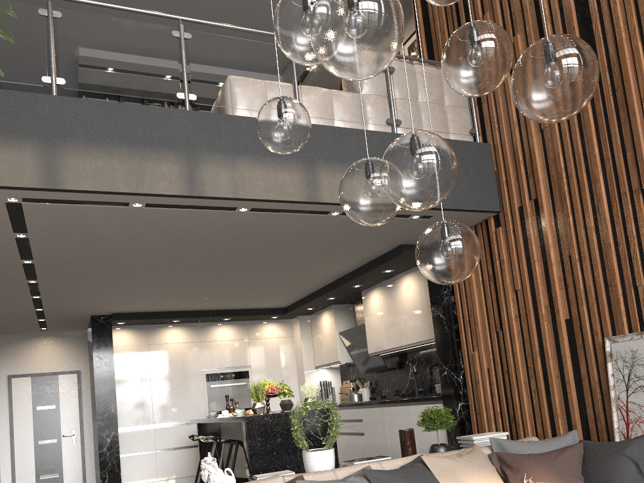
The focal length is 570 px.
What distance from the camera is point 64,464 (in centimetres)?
800

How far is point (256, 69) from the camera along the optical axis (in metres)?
4.45

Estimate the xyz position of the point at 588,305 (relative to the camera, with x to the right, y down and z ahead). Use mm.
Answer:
(1903, 455, 4087)

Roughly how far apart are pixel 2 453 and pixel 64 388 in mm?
1210

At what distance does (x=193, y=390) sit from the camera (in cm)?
805

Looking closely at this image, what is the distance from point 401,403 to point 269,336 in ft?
10.5

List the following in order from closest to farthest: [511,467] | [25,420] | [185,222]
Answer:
[511,467] → [185,222] → [25,420]

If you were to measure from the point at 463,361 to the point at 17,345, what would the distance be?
655cm

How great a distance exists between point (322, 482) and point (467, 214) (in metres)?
2.75

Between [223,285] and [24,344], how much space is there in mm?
3842

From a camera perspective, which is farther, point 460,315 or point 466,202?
point 460,315

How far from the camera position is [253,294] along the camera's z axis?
7.27 meters

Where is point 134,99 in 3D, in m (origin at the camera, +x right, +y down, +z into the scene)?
(-2.66, -1.98, 8.55)

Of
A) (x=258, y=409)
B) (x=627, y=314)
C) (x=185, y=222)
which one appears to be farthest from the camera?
(x=258, y=409)

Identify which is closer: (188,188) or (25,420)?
(188,188)

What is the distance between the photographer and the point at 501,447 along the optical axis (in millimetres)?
3683

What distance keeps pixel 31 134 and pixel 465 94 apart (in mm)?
2687

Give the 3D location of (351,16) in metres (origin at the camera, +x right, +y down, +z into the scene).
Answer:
(0.07, -0.51, 1.42)

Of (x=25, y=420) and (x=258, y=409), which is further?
(x=25, y=420)

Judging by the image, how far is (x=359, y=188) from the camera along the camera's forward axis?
200cm

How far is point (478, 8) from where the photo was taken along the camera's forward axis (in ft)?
17.5

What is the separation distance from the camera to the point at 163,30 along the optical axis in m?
4.23

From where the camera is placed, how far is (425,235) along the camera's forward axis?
2.12 metres
